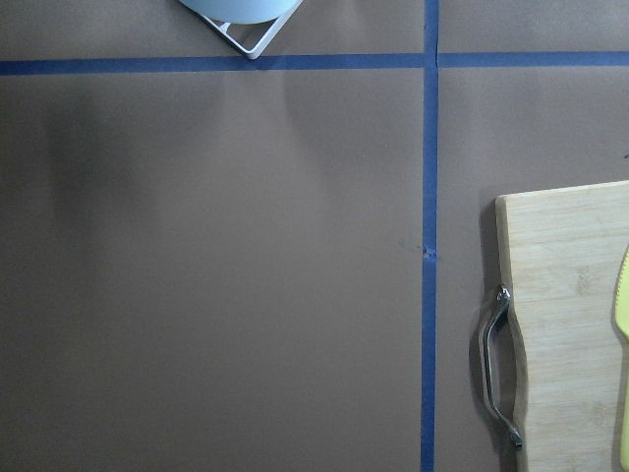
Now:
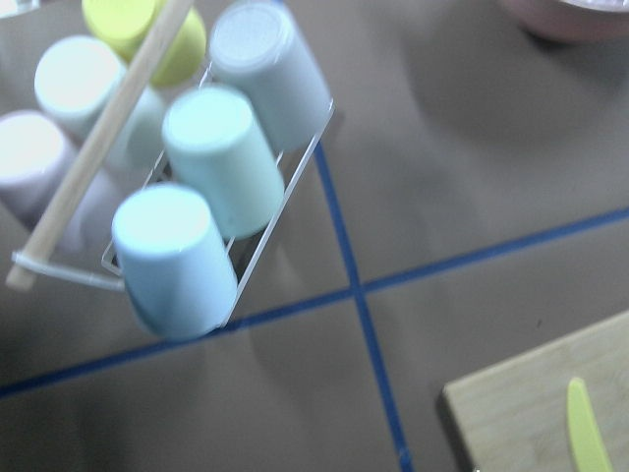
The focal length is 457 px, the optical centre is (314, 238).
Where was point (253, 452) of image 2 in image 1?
[259, 214]
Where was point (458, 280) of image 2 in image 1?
[554, 80]
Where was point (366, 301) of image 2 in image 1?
[438, 75]
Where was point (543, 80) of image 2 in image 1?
out of view
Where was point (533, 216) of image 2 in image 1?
out of view
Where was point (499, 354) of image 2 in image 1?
[571, 176]
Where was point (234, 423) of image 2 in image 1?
[244, 177]
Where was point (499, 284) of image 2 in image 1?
[599, 98]
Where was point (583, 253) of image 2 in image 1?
out of view
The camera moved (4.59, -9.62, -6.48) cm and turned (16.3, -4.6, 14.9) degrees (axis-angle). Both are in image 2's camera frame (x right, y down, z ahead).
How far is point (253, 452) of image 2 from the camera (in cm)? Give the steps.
Match in image 1: (259, 214)
Lens distortion: small
Without the rotation = (259, 214) rotated by (-16.3, 4.6, -14.9) degrees = (307, 355)
Parallax in y = 355 - 452 = -97 px
Pixels from centre = 355 - 238 = 117 px
Depth = (focal length × move down - pixels from centre × move ahead) / parallax = (457 × (-9.62) - 117 × (-6.48)) / (-97) = (-4396.34 - (-758.16)) / (-97) = -3638.18 / (-97) = 37.5 cm
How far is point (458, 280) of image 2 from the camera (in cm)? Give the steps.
Match in image 1: (554, 80)
Lens distortion: small
Without the rotation = (554, 80) rotated by (-16.3, 4.6, -14.9) degrees = (551, 153)
Parallax in y = 153 - 280 = -127 px
Pixels from centre = 153 - 238 = -85 px
Depth = (focal length × move down - pixels from centre × move ahead) / parallax = (457 × (-9.62) - (-85) × (-6.48)) / (-127) = (-4396.34 - 550.8) / (-127) = -4947.14 / (-127) = 39.0 cm
